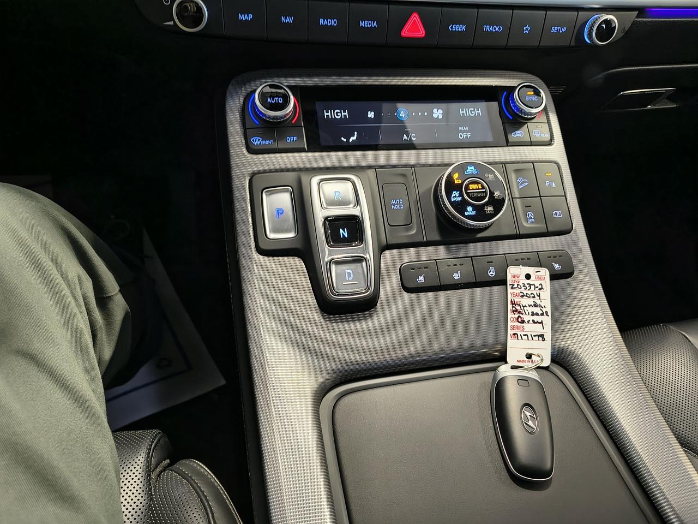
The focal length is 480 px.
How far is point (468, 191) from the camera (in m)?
0.36
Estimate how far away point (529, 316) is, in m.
0.37
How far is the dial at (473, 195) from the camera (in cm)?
37.1
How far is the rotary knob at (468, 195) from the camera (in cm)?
37.1
